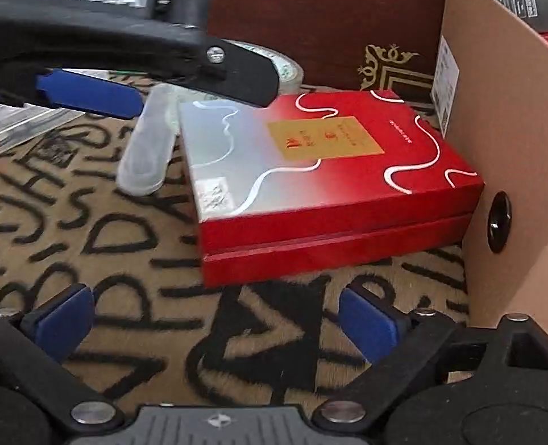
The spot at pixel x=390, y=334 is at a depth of ten centimetres.
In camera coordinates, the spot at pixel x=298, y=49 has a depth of thirty-six centimetres.
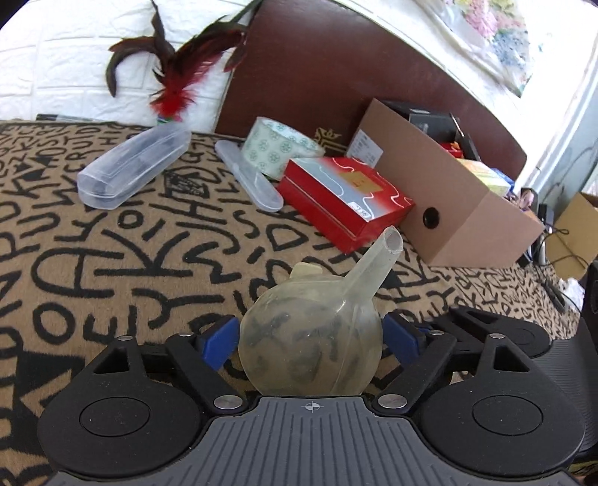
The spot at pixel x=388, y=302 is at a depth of twenty-three centimetres.
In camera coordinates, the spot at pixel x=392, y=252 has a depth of eleven centimetres.
